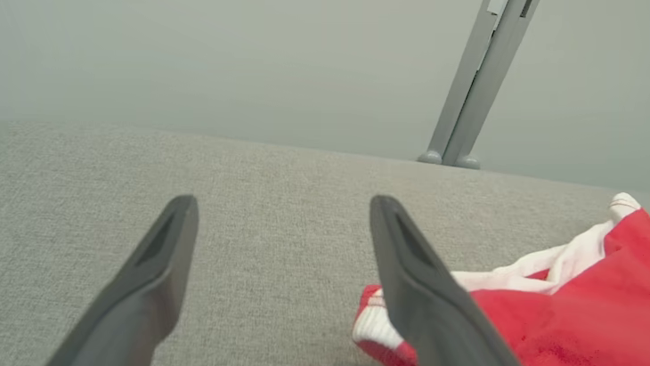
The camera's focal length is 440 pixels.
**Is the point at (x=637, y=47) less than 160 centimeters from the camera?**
yes

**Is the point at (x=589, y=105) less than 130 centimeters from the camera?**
yes

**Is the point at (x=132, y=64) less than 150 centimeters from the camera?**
yes

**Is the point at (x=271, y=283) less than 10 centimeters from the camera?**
no

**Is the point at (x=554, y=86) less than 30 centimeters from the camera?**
no

